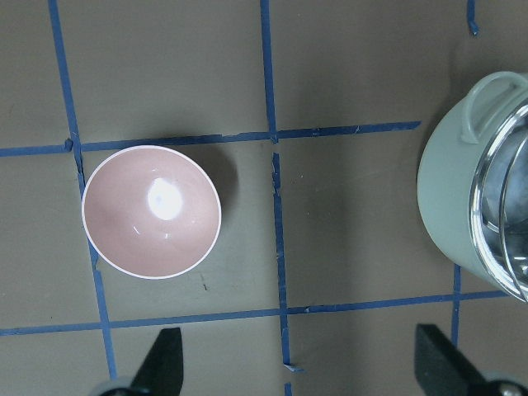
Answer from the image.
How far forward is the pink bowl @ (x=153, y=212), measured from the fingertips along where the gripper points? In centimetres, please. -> 31.2
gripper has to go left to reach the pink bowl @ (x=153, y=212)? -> Yes
